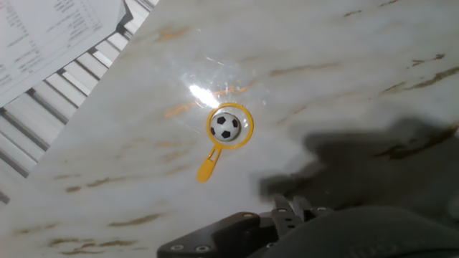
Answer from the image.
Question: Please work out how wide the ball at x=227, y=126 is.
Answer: 1.5 in

